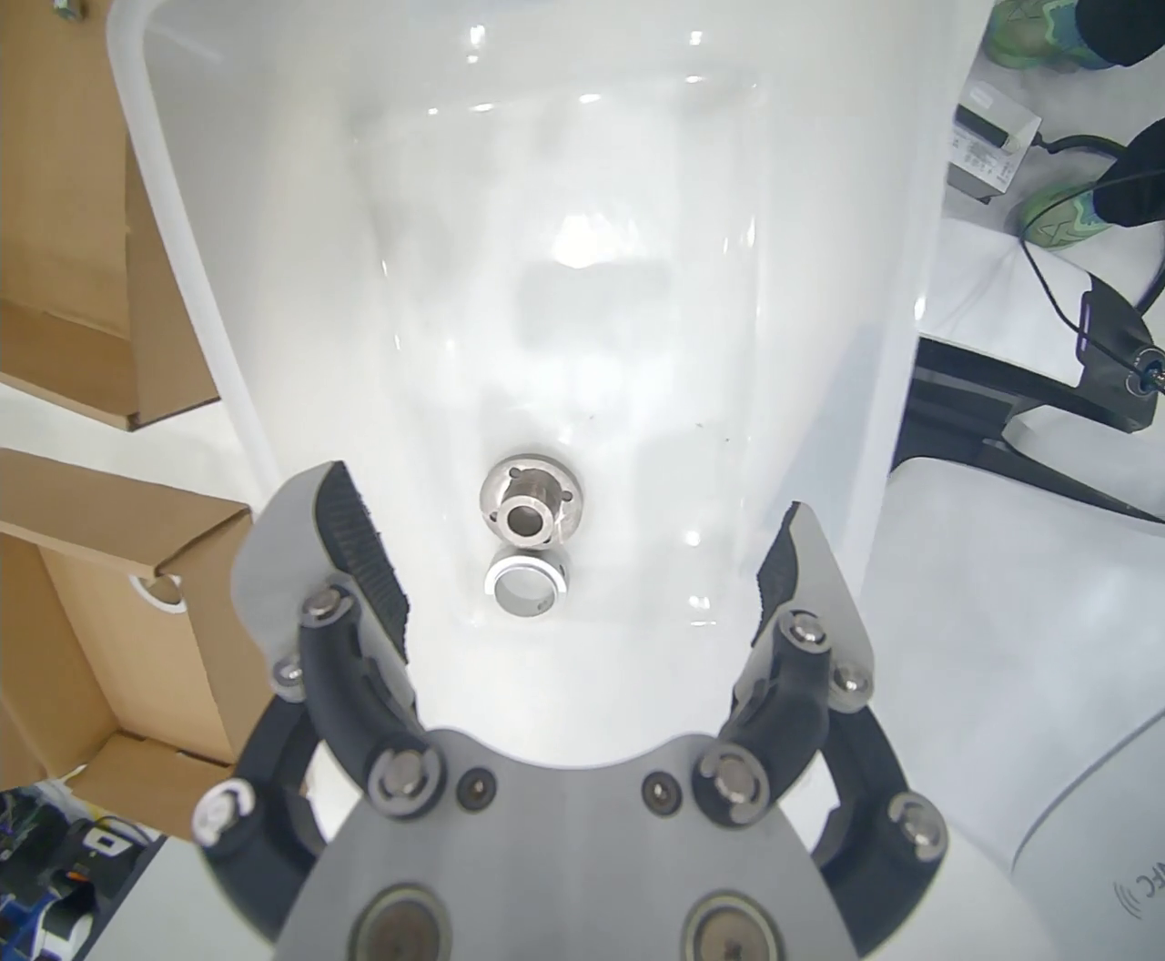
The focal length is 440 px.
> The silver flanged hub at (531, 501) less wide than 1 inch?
No
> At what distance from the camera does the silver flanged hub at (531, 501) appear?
Approx. 215 millimetres
